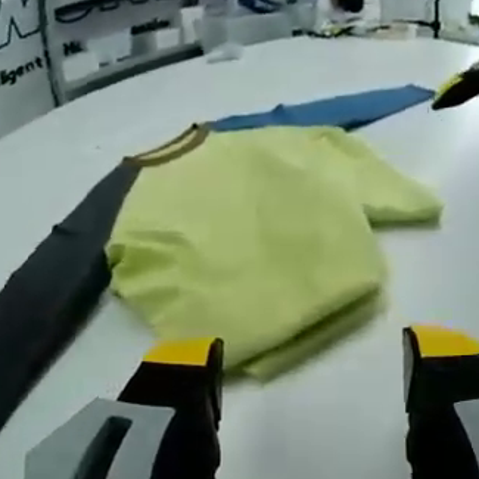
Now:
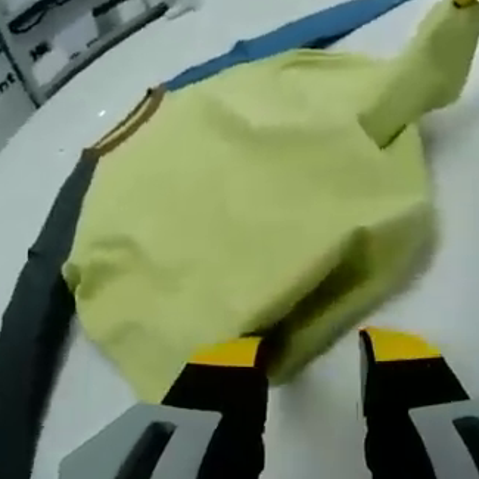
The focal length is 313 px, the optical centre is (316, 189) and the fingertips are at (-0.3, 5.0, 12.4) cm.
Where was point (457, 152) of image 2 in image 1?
[448, 234]
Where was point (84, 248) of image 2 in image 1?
[126, 237]
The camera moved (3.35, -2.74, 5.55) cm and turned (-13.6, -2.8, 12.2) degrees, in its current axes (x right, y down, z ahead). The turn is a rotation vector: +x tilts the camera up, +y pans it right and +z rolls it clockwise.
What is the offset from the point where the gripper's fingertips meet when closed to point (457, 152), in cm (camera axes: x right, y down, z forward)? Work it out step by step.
Same point in image 1: (448, 234)
Lens distortion: too large to triangulate
Estimated depth: about 18.7 cm
Right of the camera: about 9.1 cm
Down from the camera: about -2.4 cm
From the fingertips = (right, down, depth) - fingertips = (9.1, -2.4, 18.7) - (-0.3, 5.0, 12.4) = (9.4, -7.4, 6.3) cm
If I closed now, would that point be between the fingertips? no
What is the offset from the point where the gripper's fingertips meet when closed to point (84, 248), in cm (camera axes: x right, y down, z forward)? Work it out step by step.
Same point in image 1: (126, 237)
Lens distortion: too large to triangulate
Estimated depth: about 19.0 cm
Right of the camera: about -17.9 cm
Down from the camera: about 4.6 cm
From the fingertips = (right, down, depth) - fingertips = (-17.9, 4.6, 19.0) - (-0.3, 5.0, 12.4) = (-17.6, -0.4, 6.6) cm
If I closed now, would that point be between the fingertips? no
